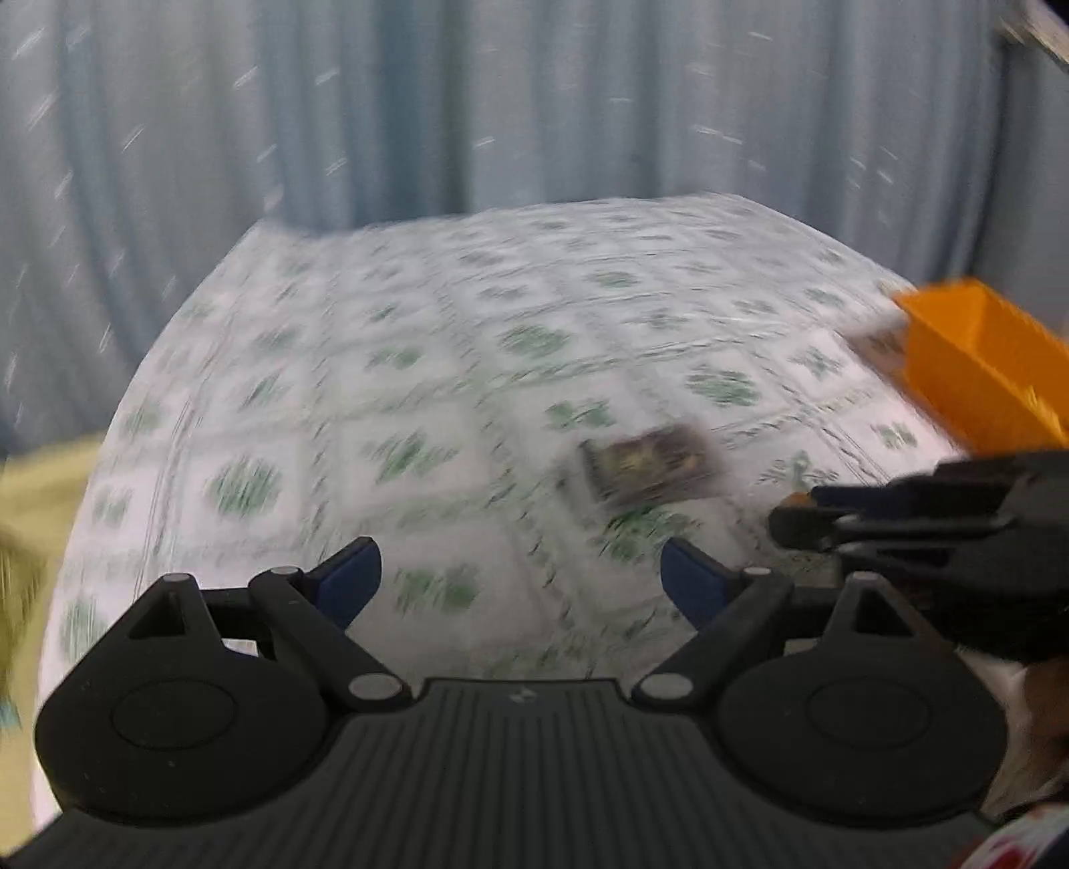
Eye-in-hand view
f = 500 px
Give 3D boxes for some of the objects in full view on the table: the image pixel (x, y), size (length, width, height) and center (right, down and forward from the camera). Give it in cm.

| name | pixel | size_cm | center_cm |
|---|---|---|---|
| clear plastic packet | [602, 480] | [7.5, 4.5, 1.9] | [5.2, 2.1, 24.4] |

